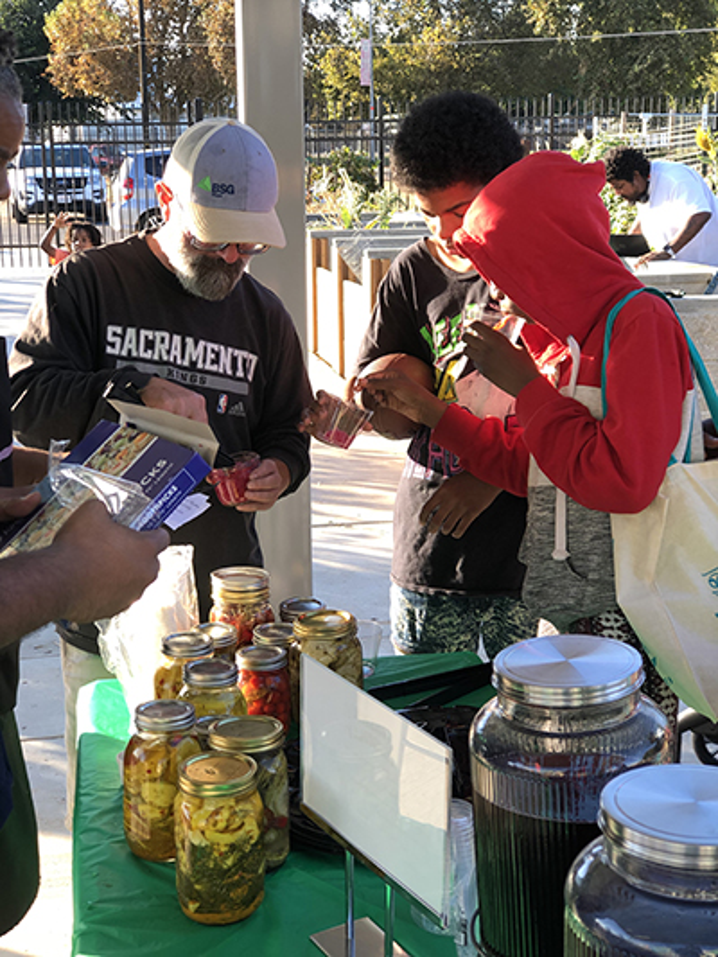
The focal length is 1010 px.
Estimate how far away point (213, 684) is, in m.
1.55
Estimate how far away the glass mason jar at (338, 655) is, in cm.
172.9
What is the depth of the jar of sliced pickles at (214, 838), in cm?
129.6
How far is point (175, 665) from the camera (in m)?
1.68
